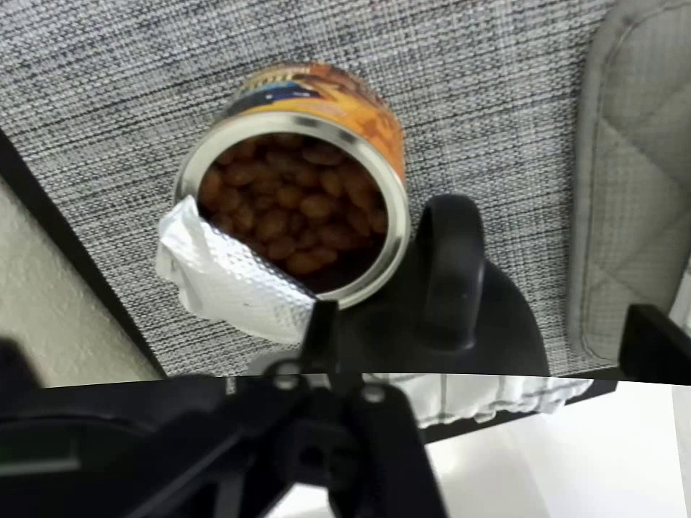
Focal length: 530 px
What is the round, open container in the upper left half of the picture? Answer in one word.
Can
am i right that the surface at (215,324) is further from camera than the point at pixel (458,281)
yes
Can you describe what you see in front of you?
An open can of brown beans, with its shiny foil lid peeled back, sits on a woven grey fabric surface. A quilted grey pad lies off to the right, and dark gripper parts show around the can. The bottom of the picture is a separate-looking strip with more black hardware and a bright white area.
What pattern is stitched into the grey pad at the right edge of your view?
Quilted diagonal lines
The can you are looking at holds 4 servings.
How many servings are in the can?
4 servings
